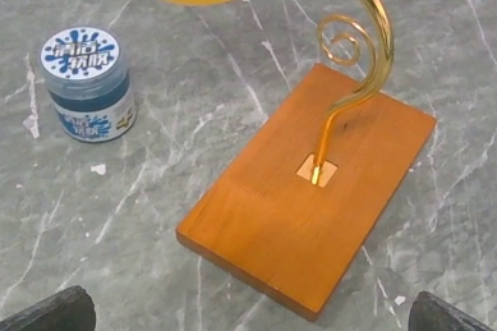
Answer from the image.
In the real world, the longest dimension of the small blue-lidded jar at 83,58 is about 9.0 centimeters.
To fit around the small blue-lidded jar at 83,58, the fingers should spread 6.1 centimeters.
